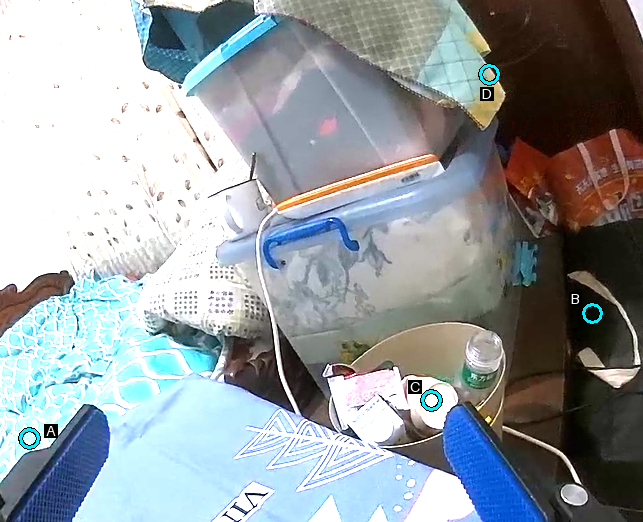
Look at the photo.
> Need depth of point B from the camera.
About 650 millimetres.
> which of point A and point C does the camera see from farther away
I'd go with point A.
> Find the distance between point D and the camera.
Somewhere near 456 millimetres.
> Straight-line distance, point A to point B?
About 1340 millimetres apart.
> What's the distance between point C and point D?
404 millimetres
